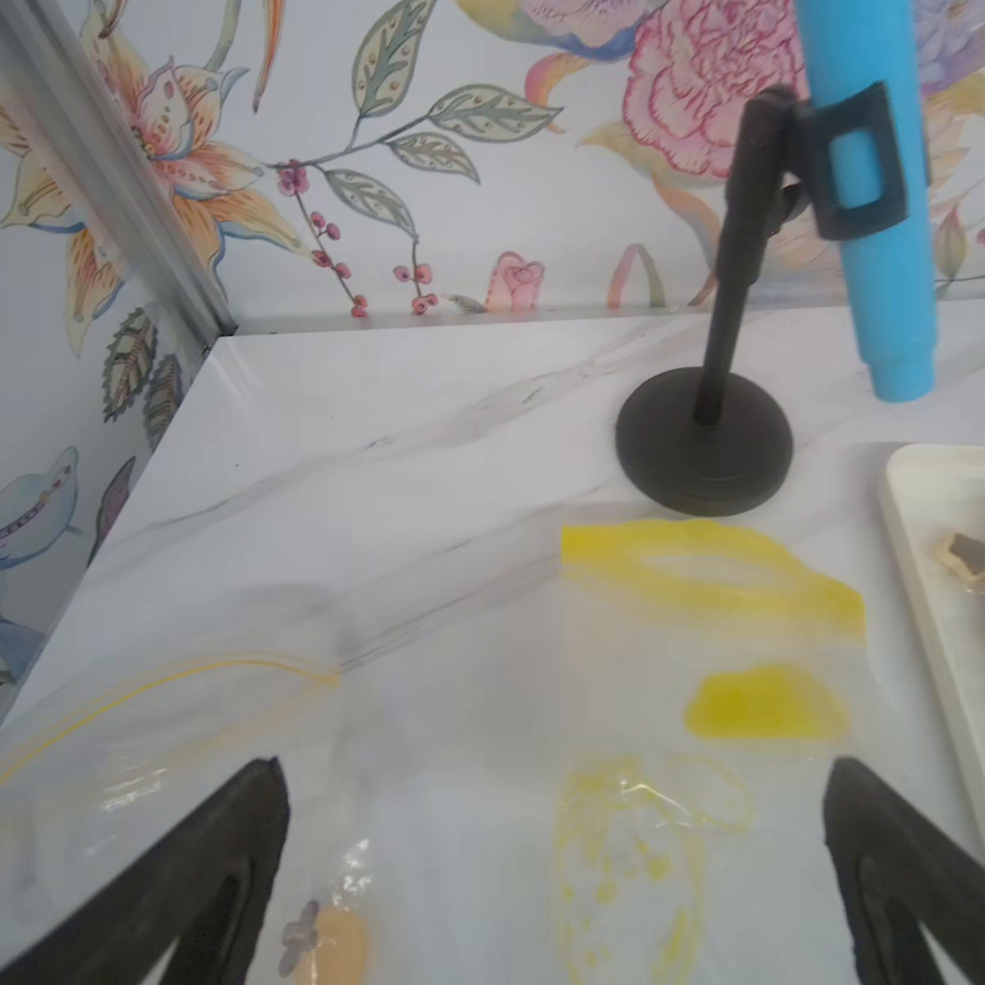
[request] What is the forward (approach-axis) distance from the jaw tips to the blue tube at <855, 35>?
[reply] 15.8 cm
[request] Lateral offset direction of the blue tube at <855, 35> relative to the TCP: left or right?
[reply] right
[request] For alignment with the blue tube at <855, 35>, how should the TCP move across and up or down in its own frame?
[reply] right by 9.7 cm / up by 12.8 cm
